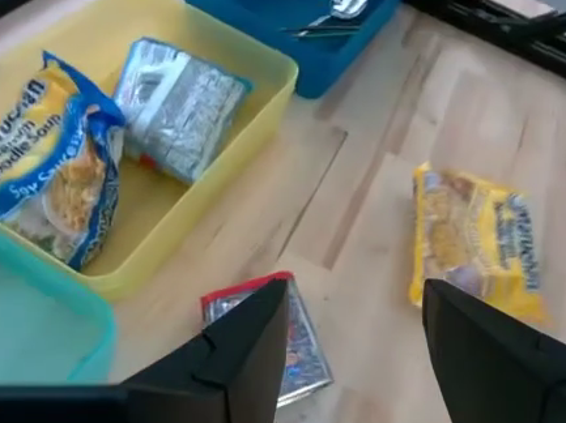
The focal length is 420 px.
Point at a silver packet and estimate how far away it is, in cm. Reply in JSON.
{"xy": [178, 101], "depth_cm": 34.4}
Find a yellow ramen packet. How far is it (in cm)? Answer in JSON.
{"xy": [482, 238], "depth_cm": 36.2}
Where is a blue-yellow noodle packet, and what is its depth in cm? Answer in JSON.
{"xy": [37, 166], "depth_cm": 29.1}
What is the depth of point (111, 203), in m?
0.307
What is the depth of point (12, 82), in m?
0.331
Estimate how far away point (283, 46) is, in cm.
41.0
